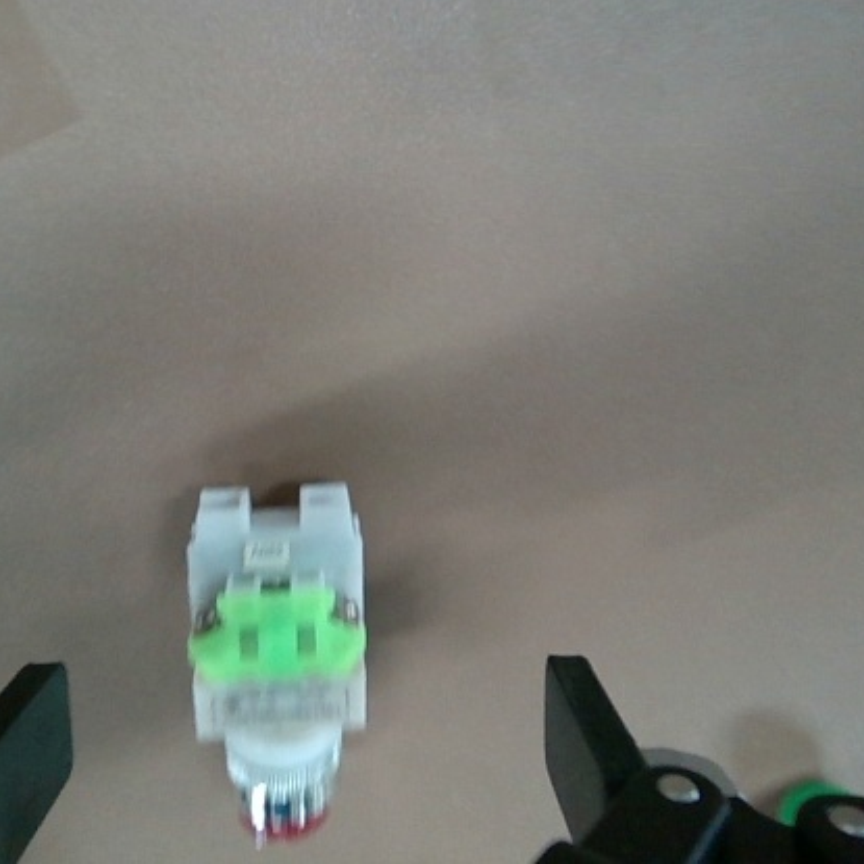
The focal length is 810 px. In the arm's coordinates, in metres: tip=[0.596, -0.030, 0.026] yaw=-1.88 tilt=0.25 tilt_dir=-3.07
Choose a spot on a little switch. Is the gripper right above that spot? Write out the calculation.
Little switch: at (275, 667)
Where the gripper would land: (312, 654)
Offset right in the image ≈ -0.008 m
Offset up in the image ≈ -0.002 m
Image right, in the arm's axes = (cos(yaw), sin(yaw)) = (cos(-1.88), sin(-1.88)) = (-0.304, -0.953)
Image up, in the arm's axes = (-sin(yaw), cos(yaw)) = (0.953, -0.304)
Move = offset right * image right + offset up * image up = -0.008 * (-0.304, -0.953) + (-0.002) * (0.953, -0.304) = (0.001, 0.008) m
Goal = tip + move = (0.596, -0.030) + (0.001, 0.008) = (0.597, -0.022) m
Distance to move = sqrt(0.001^2 + 0.008^2) = 0.008 m
Lined up (within 0.02 m)? 0.008 < 0.02, so yes
